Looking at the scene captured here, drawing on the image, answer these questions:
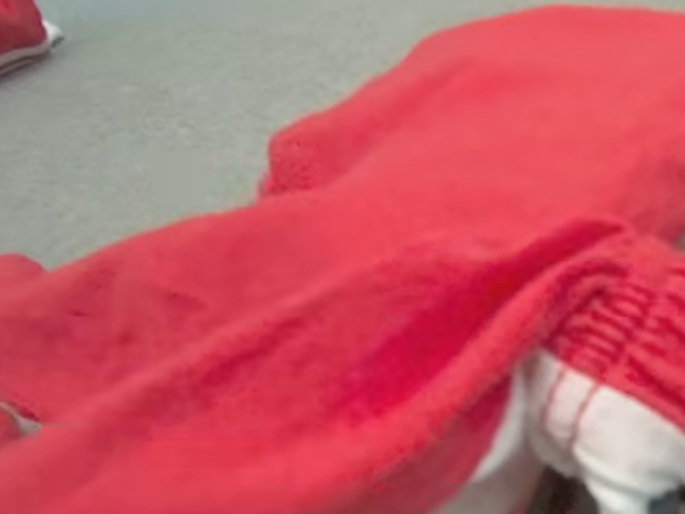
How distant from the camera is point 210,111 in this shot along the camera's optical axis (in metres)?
0.35

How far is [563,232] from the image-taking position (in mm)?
92

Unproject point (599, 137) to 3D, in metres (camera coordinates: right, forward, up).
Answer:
(0.040, 0.133, 0.019)

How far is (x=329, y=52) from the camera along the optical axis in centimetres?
35.2

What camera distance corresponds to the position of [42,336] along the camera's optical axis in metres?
0.18

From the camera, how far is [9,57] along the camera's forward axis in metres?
0.48

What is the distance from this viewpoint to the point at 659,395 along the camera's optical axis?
0.08 metres

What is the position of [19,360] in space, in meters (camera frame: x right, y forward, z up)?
(-0.059, 0.184, -0.021)

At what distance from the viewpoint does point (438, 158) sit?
143 millimetres

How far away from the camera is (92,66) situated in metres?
0.45

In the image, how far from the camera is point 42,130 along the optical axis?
407mm

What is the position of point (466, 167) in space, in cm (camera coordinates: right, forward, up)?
(1.9, 13.6, 1.4)
